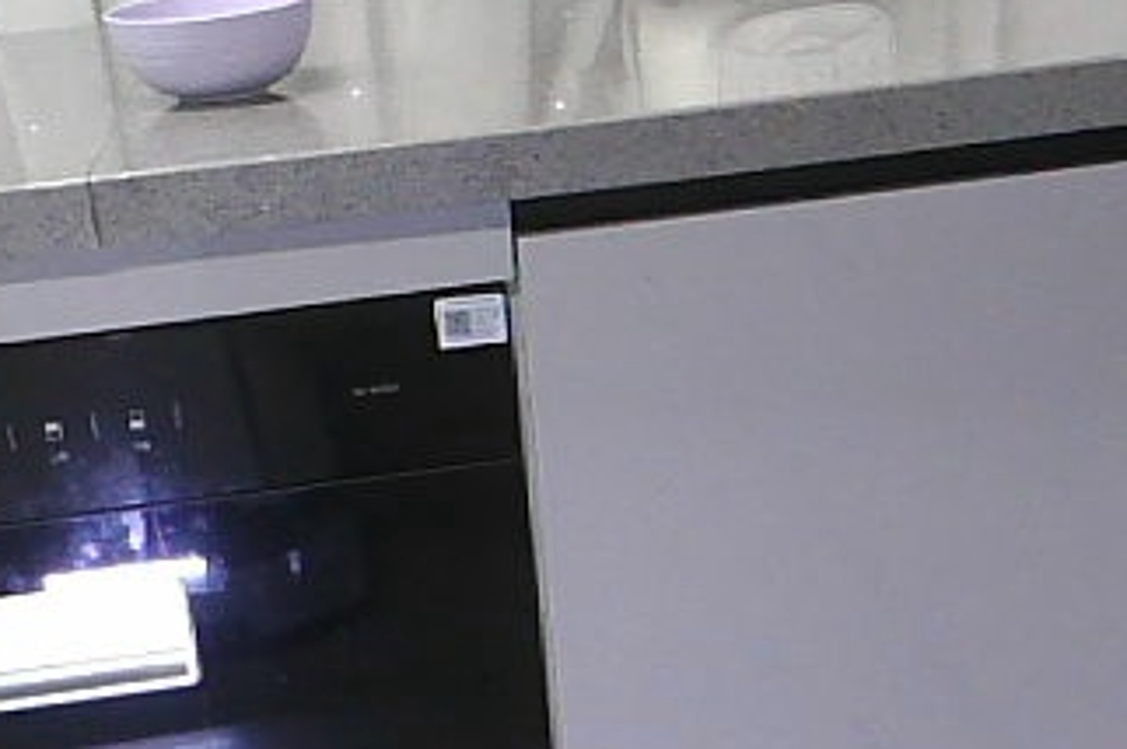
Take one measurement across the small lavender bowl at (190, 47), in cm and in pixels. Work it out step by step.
Physical size ≈ 11.4 cm
Opposite edges: (124, 56), (308, 33)
Apparent size = √((308 − 124)² + (56 − 33)²) = 185 px
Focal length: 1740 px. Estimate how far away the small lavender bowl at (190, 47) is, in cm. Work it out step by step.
Depth = focal length × physical size ÷ apparent size = 1740 × 11.4 ÷ 185 = 107.2 cm
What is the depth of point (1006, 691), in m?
1.147
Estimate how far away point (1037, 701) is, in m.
1.153
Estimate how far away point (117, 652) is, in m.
1.065
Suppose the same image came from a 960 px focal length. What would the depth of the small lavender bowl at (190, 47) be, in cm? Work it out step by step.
Depth = focal length × physical size ÷ apparent size = 960 × 11.4 ÷ 185 = 59.2 cm
